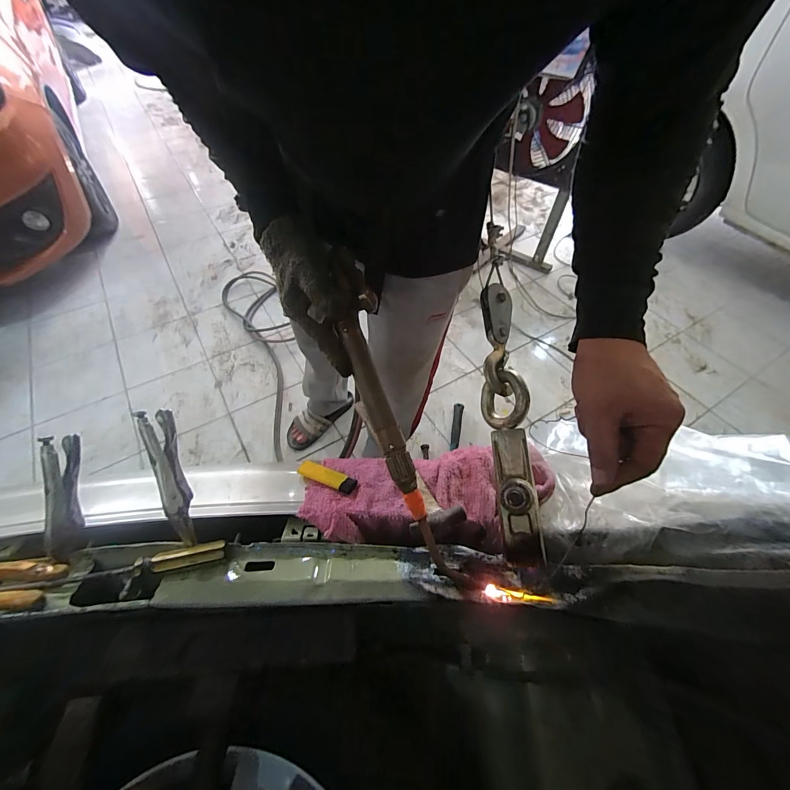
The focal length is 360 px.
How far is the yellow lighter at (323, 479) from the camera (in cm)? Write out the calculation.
Edges: (299, 466), (356, 489)
Actual size parallel to the image plane ≈ 8.0 cm
Size in the image = √((356 − 299)² + (489 − 466)²) = 61 px
Depth = focal length × actual size / size in the image = 360 × 8.0 / 61 = 47.2 cm
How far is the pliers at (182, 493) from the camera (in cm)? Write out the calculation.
Edges: (166, 409), (181, 569)
Actual size parallel to the image plane ≈ 16.7 cm
Size in the image = √((181 − 166)² + (569 − 409)²) = 161 px
Depth = focal length × actual size / size in the image = 360 × 16.7 / 161 = 37.3 cm
